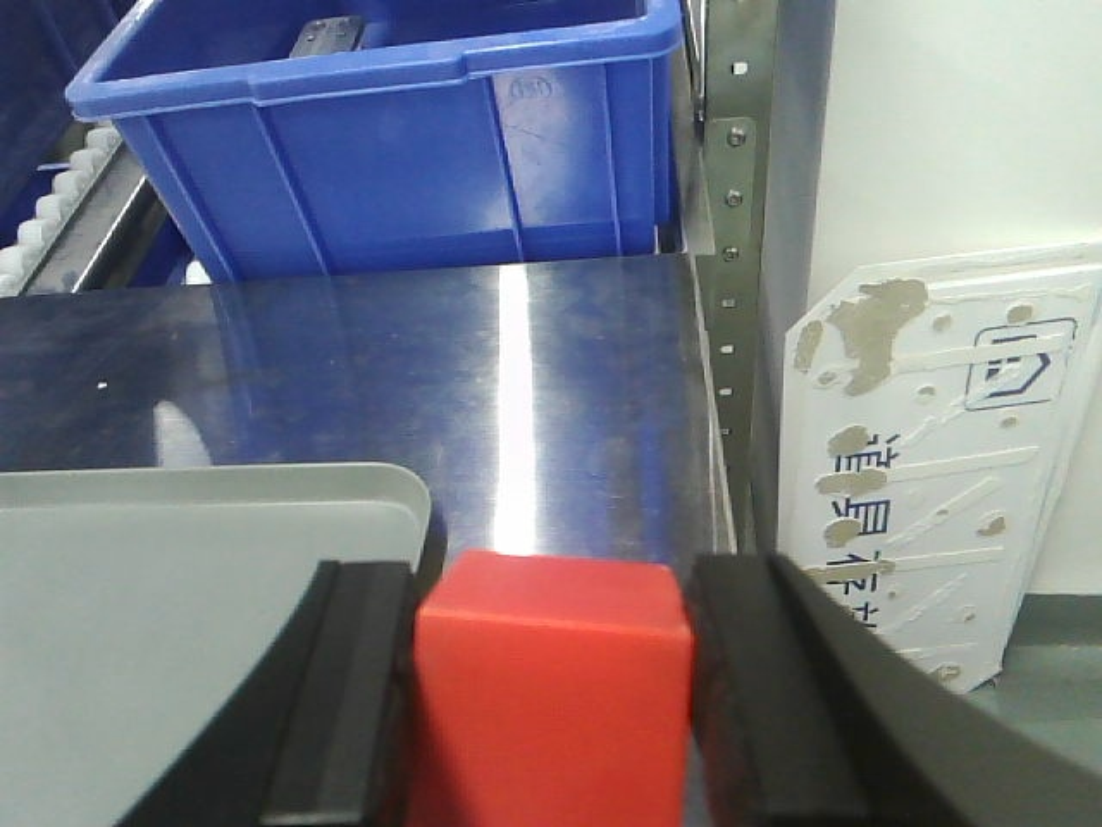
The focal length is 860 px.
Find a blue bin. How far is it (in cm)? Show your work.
Pixel: (491, 130)
Opposite edges: (126, 140), (668, 140)
Span in the image = 668 − 126 = 542 px
Actual span ≈ 31.7 cm
Distance = focal length × actual span / span in the image = 860 × 31.7 / 542 = 50.3 cm
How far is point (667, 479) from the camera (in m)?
0.387
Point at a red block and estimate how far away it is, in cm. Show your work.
Pixel: (553, 662)
Opposite edges: (418, 687), (688, 700)
Span in the image = √((688 − 418)² + (700 − 687)²) = 270 px
Actual span ≈ 3.2 cm
Distance = focal length × actual span / span in the image = 860 × 3.2 / 270 = 10.2 cm
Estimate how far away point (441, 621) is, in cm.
10.0
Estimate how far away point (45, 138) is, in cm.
74.5
